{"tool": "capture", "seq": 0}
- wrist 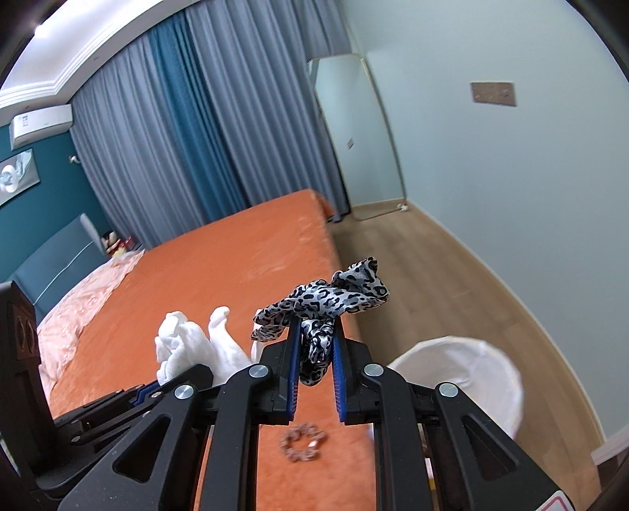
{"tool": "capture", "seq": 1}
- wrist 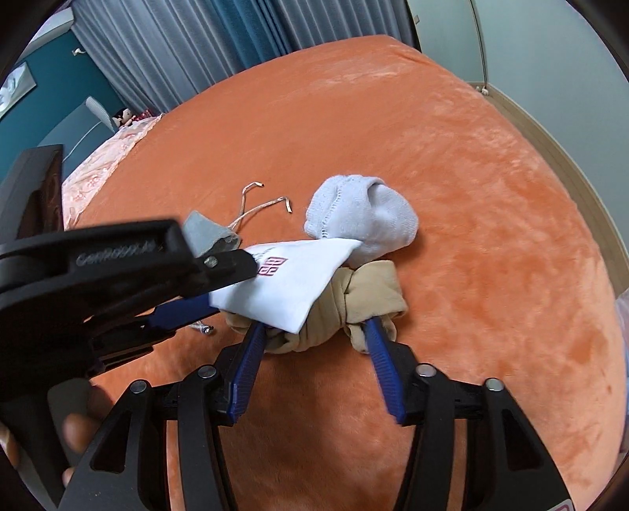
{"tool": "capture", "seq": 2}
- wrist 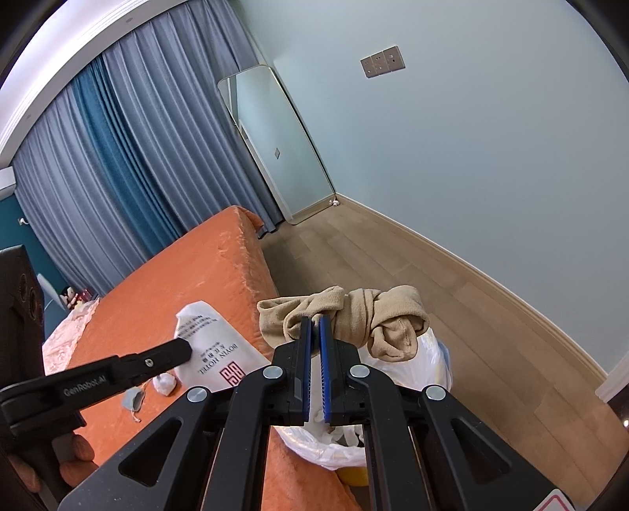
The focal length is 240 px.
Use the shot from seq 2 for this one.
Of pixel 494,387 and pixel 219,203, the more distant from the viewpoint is pixel 219,203.
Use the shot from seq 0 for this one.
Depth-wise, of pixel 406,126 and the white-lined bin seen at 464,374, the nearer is the white-lined bin seen at 464,374.
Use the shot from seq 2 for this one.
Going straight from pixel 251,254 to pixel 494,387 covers 101.8 cm.
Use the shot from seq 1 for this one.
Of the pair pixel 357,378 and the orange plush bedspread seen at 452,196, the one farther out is the orange plush bedspread seen at 452,196.
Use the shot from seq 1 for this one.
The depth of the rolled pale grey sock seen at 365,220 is 13.1 cm.
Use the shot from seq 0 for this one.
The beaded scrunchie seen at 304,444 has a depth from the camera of 33.0 cm.
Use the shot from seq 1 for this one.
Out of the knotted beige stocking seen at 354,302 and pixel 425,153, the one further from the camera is pixel 425,153.
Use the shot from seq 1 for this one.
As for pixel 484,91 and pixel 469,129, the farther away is pixel 484,91.
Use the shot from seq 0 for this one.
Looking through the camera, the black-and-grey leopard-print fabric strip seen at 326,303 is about 10.7 cm away.
